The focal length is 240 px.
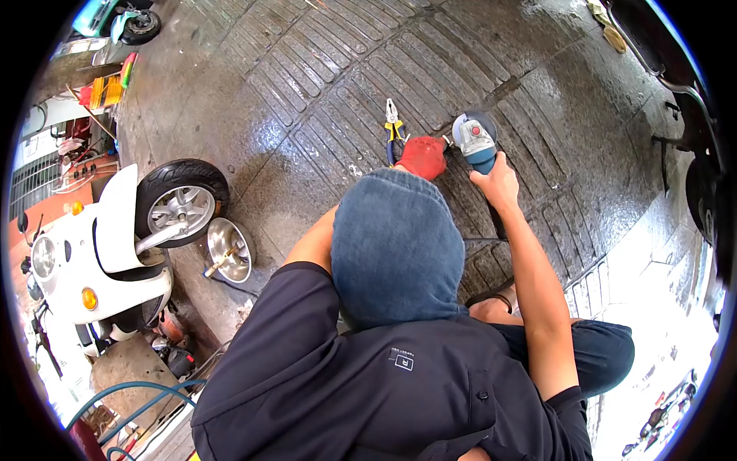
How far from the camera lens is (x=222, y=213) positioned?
0.750 m

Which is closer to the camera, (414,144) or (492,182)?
(492,182)

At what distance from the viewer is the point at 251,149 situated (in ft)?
2.233

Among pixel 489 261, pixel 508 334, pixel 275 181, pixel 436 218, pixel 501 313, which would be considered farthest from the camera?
pixel 275 181

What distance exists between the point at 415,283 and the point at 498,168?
1.100 ft

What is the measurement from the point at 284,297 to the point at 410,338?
5.57 inches

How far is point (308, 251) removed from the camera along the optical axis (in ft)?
0.965

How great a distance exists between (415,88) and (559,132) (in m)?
0.399

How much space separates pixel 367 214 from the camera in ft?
0.653

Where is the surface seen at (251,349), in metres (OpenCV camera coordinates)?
(-0.104, 0.104, 0.166)

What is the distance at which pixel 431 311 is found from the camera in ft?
0.890

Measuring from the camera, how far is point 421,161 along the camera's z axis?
423mm

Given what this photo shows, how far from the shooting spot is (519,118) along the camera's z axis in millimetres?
459

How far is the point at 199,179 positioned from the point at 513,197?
2.608 ft

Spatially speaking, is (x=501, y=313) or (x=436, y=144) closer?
(x=436, y=144)

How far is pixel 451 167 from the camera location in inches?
21.78

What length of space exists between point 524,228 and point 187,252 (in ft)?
4.398

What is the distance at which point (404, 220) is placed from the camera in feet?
0.608

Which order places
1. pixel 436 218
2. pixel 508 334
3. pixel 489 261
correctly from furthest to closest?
pixel 489 261
pixel 508 334
pixel 436 218

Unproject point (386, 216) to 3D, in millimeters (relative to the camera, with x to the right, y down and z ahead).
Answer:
(12, -11, 189)

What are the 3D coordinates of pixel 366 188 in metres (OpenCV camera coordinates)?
(-0.005, -0.037, 0.213)

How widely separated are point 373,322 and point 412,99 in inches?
20.18
